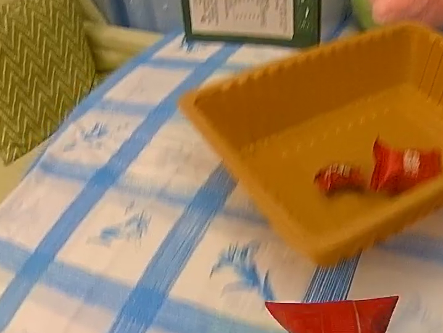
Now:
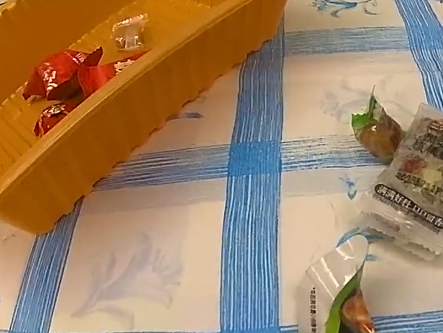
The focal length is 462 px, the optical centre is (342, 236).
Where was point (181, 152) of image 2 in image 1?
[442, 239]
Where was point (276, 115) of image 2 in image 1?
out of view
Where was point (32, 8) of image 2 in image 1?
[316, 68]
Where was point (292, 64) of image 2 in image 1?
out of view
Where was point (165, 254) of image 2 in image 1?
[431, 314]
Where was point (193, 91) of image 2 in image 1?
out of view
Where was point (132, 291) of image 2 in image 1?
out of view
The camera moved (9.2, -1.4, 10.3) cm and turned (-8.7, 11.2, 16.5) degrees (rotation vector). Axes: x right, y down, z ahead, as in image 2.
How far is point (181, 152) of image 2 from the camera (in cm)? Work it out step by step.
In image 1: (442, 239)
Lens distortion: too large to triangulate
Estimated depth ≈ 25.1 cm
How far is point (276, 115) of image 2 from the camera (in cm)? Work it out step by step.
In image 1: out of view, so can't triangulate
Estimated depth ≈ 26.7 cm
